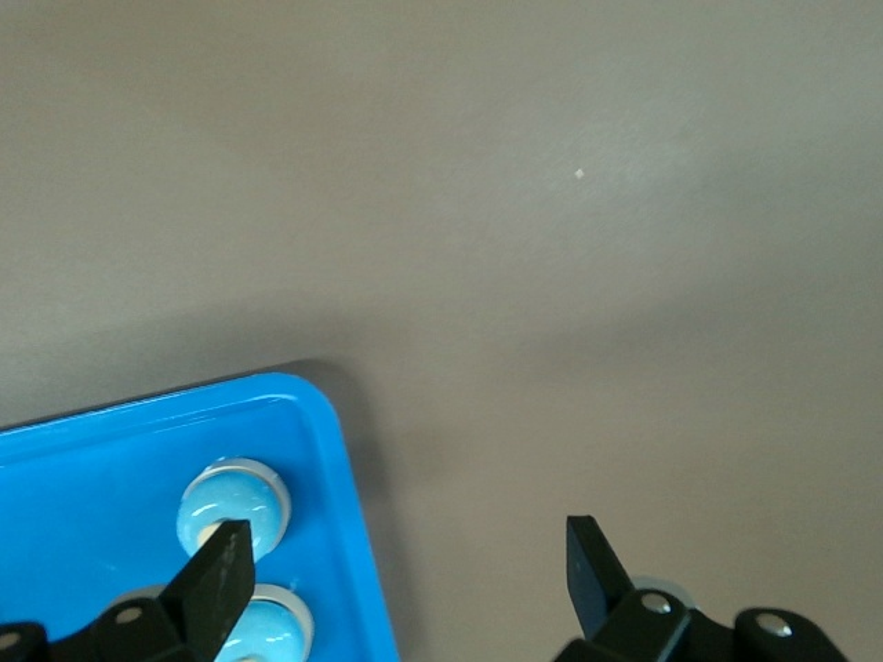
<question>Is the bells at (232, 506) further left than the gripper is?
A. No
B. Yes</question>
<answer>B.</answer>
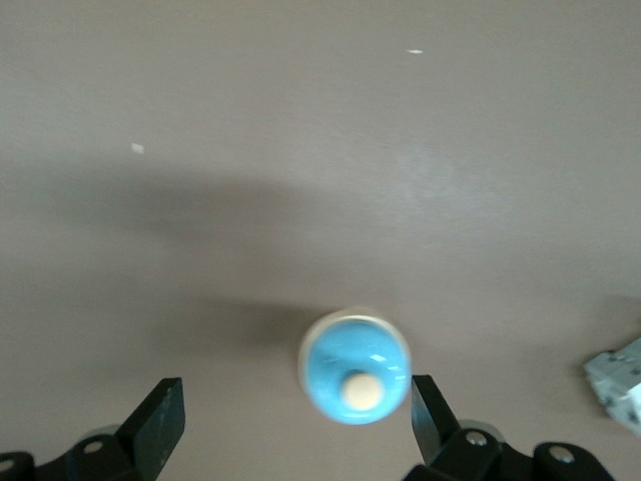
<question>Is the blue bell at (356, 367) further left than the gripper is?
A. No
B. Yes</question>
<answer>A.</answer>
